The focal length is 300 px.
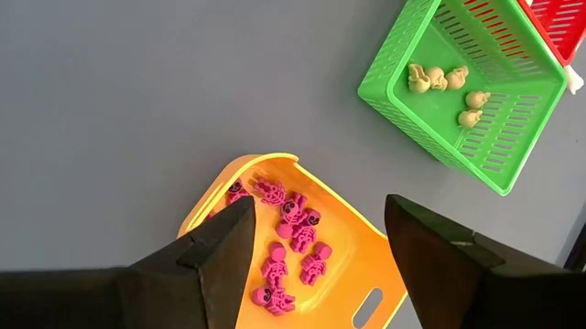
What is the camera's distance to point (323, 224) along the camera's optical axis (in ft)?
0.759

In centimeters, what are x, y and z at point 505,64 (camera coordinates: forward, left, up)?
(25.1, -18.2, 8.7)

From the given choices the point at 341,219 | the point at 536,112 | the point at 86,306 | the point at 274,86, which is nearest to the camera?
the point at 86,306

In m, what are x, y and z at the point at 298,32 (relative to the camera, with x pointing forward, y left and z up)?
(0.206, -0.004, 0.093)

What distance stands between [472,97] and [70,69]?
0.306 meters

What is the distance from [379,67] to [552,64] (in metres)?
0.142

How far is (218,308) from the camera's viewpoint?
6.8 centimetres

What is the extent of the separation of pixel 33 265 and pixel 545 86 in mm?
393

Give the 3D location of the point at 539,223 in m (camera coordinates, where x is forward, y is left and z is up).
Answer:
(0.359, -0.302, -0.070)

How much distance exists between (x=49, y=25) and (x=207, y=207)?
129mm

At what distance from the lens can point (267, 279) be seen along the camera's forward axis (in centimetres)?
21.6

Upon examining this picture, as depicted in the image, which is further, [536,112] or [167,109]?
[536,112]

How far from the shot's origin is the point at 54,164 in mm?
165

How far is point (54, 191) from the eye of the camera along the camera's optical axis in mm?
167

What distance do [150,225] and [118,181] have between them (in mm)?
34

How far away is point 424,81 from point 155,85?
0.656ft

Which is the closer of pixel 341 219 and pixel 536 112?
pixel 341 219

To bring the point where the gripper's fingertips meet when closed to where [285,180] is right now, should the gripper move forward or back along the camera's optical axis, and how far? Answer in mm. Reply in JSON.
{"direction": "forward", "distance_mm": 100}

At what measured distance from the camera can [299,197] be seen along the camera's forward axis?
217 mm

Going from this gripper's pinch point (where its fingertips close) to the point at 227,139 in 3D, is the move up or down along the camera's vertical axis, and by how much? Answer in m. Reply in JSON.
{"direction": "up", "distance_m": 0.036}

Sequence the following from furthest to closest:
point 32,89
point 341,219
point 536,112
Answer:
point 536,112
point 341,219
point 32,89

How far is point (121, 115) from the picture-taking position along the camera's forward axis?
0.173 metres

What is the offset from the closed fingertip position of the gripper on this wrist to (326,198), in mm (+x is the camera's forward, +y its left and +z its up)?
(96, -12, -4)

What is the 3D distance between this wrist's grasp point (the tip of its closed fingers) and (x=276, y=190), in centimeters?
9.9

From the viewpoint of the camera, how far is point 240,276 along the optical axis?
0.085 m

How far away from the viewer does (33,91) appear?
0.512ft
